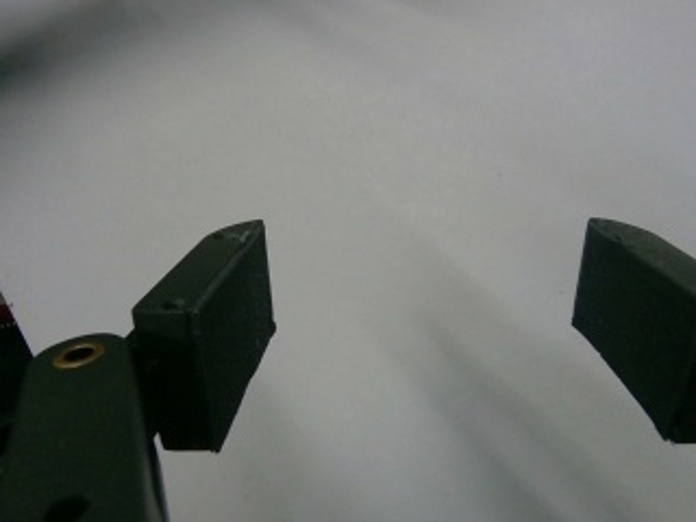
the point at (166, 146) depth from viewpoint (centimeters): 26.0
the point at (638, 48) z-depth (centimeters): 20.9
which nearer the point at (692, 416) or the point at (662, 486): point at (692, 416)
